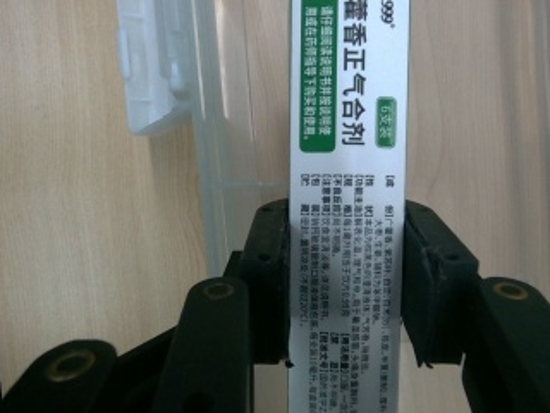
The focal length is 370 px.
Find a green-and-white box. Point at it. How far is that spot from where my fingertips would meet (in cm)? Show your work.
Where the fingertips would meet: pixel (338, 235), depth ≈ 11.2 cm
Green-and-white box: pixel (348, 33), depth ≈ 9.1 cm
Ahead = object depth - fingertip depth = 9.1 - 11.2 = -2.1 cm
Right of the fingertips ≈ 0.1 cm
Down from the fingertips ≈ -5.1 cm
Distance = sqrt(ahead^2 + right^2 + down^2) = sqrt((-2.1)^2 + 0.1^2 + (-5.1)^2) = 5.5 cm
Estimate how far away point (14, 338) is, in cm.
20.8
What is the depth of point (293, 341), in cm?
9.4
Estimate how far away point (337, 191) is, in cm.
9.3
